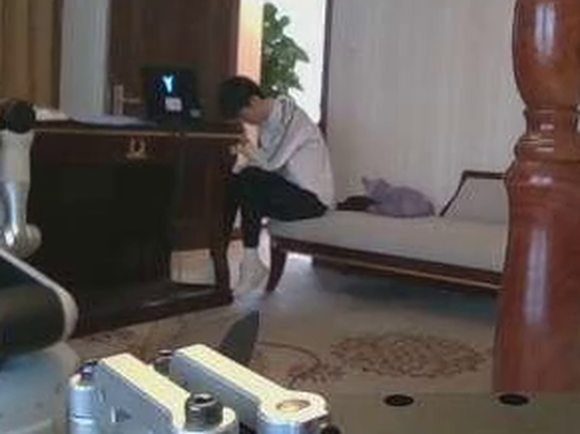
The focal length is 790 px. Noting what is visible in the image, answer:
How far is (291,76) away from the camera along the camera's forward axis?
4982 millimetres

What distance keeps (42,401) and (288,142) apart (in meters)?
1.930

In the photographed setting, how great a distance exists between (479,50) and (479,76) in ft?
0.441

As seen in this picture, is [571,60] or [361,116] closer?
[571,60]

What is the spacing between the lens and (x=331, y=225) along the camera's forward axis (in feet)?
12.174

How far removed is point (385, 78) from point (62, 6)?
6.820ft

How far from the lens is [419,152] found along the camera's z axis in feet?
13.633

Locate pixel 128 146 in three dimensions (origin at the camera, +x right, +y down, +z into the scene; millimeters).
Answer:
(-607, -276, 3092)

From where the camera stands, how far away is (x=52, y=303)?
190.8 cm

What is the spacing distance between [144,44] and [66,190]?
1.755 metres

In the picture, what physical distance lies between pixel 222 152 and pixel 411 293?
1.203m

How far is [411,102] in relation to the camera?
164.44 inches

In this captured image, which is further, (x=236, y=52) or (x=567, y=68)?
(x=236, y=52)

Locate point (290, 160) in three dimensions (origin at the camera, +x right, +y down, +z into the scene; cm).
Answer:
(0.6, -27.0, 370.8)

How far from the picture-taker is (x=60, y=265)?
320.4 cm

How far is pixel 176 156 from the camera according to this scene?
329.4 cm

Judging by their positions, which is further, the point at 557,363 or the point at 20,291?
the point at 20,291

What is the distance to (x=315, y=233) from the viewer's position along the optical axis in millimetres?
3734

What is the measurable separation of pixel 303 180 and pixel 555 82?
3043mm

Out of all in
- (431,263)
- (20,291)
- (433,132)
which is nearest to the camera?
(20,291)

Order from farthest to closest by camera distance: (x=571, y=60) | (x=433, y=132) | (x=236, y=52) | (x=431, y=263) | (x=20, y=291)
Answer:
(x=236, y=52) > (x=433, y=132) > (x=431, y=263) > (x=20, y=291) > (x=571, y=60)

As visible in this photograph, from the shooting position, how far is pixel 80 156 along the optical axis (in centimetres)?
293.9

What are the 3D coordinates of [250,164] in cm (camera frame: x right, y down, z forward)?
(-17.9, -25.1, 372.2)
